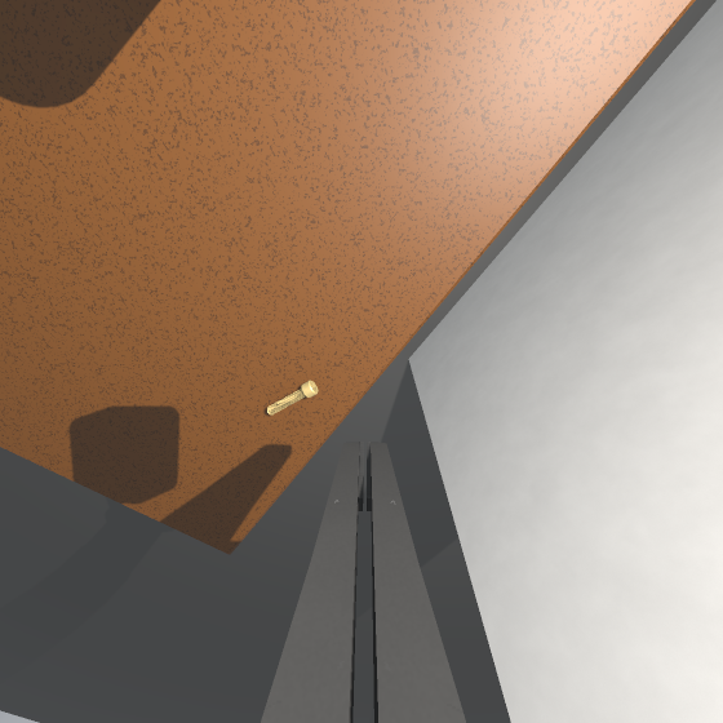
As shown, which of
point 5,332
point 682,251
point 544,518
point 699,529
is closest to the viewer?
point 5,332

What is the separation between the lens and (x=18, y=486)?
148.0 centimetres

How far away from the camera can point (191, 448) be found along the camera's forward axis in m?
0.214

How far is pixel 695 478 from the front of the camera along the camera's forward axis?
0.295 m

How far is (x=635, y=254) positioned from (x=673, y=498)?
1.337 feet

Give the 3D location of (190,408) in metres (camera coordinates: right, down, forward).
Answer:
(-0.111, 0.030, 0.202)

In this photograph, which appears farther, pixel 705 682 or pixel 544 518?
pixel 544 518

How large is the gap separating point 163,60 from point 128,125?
0.105 ft

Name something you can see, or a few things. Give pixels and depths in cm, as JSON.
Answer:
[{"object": "bolt", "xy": [295, 397], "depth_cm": 18.8}]

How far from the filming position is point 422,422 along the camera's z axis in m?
1.272

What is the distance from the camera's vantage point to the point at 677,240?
1.523ft

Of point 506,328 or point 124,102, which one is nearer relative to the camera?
point 124,102

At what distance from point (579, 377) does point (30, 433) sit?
0.614m

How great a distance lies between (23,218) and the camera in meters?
0.160

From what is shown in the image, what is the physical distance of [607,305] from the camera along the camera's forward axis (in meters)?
0.506

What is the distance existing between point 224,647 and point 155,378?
263.0 centimetres

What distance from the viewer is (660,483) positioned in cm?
31.5

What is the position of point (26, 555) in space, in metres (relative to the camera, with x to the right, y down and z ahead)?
(-1.803, 1.046, 1.678)
